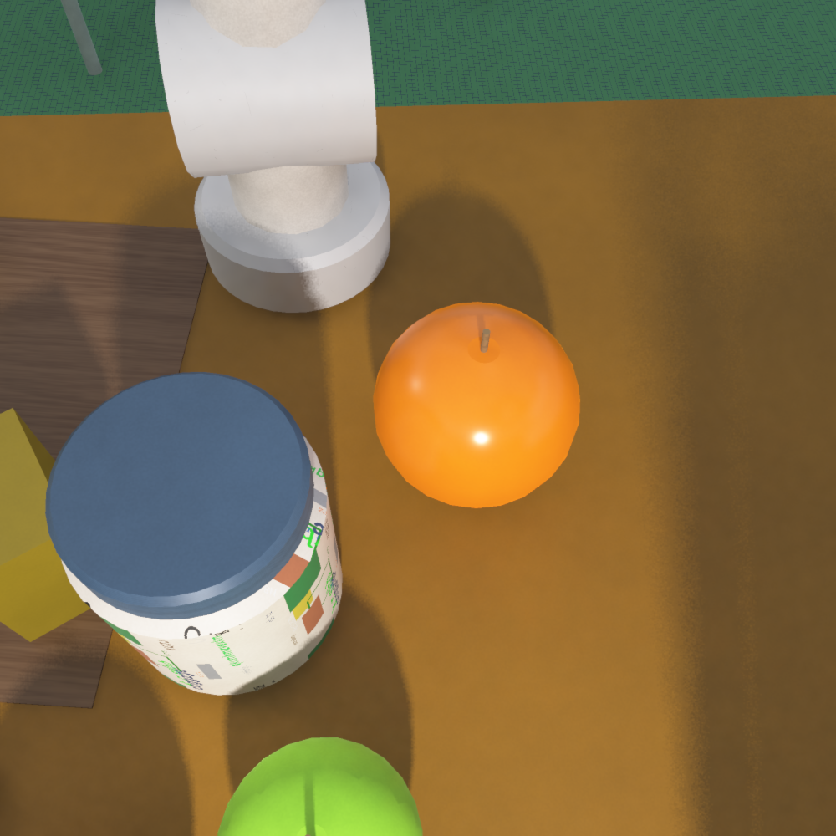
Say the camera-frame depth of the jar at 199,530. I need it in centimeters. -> Roughly 21.1 centimeters from the viewpoint.
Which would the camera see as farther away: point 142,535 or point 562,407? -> Probably point 562,407.
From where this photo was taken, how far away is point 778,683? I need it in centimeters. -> About 28.7 centimeters from the camera.
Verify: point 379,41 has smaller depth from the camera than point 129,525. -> no
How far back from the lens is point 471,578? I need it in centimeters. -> Depth: 30.5 centimeters.
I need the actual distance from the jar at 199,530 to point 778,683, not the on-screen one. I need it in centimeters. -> Somewhere around 21.2 centimeters.
